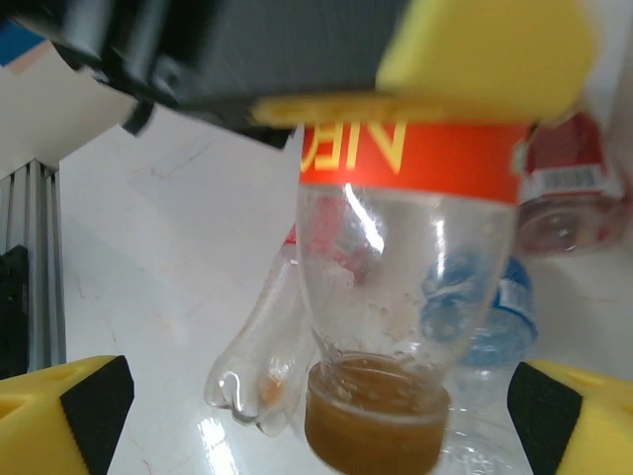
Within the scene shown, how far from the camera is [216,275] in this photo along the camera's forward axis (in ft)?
1.186

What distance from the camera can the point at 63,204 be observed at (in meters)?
0.529

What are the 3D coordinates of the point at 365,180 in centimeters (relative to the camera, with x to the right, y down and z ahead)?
(1.1, -1.2, 8.4)

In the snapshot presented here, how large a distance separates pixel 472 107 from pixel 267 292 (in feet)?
0.919

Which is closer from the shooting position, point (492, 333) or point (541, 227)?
point (492, 333)

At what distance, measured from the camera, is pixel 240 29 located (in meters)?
0.071

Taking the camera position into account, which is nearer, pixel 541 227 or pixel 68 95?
pixel 541 227

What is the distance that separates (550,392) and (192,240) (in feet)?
1.197

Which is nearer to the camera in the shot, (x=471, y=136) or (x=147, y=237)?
(x=471, y=136)

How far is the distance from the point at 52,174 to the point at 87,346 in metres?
0.382

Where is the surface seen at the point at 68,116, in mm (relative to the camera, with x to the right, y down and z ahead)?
(-391, -192, 612)

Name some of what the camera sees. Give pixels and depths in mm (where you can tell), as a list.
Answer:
- orange-labelled plastic bottle (396, 257): 87 mm
- red-labelled bottle (262, 371): 292 mm
- blue-labelled bottle (485, 317)

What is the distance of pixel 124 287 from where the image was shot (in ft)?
1.296

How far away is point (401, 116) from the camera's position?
0.249 feet

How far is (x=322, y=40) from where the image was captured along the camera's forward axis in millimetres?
65

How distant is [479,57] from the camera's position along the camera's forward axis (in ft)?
0.210

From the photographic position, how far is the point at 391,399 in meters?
0.092

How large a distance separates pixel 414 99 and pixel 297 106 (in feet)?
0.074
